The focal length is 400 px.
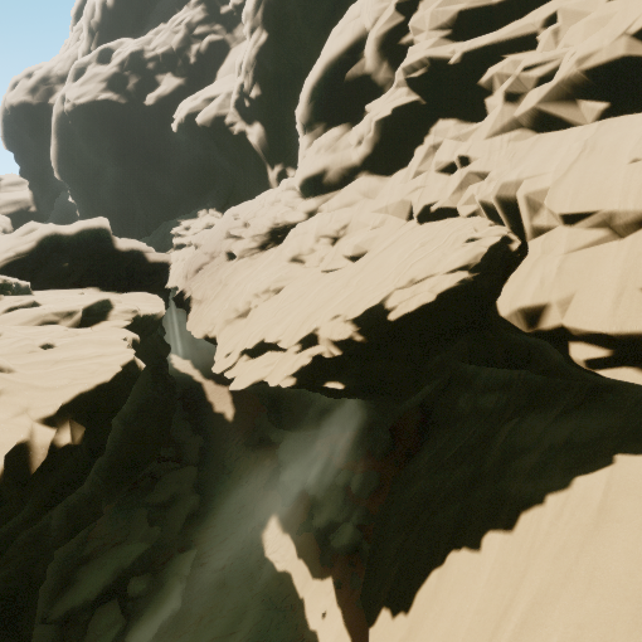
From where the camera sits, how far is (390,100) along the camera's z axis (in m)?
19.9

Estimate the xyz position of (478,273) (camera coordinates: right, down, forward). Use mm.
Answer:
(4449, -1339, 11220)

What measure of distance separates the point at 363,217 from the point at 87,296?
13274 mm

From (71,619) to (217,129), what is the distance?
4546cm

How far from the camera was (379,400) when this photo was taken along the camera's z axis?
1629cm

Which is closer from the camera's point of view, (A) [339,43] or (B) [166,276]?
(A) [339,43]

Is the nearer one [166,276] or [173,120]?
[166,276]

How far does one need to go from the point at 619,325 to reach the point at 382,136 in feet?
52.9

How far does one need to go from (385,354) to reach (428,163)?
9574mm

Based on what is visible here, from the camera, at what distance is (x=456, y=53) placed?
1621cm

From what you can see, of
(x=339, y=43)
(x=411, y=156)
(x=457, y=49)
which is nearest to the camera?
(x=457, y=49)

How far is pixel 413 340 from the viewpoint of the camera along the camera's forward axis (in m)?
12.4

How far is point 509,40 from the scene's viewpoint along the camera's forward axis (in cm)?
1507

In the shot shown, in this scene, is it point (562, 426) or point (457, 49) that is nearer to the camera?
point (562, 426)

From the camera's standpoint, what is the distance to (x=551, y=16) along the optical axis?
14.2 m

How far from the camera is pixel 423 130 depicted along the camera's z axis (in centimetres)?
1838

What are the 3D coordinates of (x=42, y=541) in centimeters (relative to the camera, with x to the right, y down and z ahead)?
(-711, 563, 1054)

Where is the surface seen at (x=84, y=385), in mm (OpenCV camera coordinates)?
(-5328, 1453, 9235)

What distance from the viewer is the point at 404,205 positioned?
18383mm

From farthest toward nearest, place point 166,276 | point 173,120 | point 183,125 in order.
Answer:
point 173,120
point 183,125
point 166,276

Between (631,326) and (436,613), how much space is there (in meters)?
7.82

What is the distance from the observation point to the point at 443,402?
19499 millimetres

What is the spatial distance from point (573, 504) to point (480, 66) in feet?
52.1
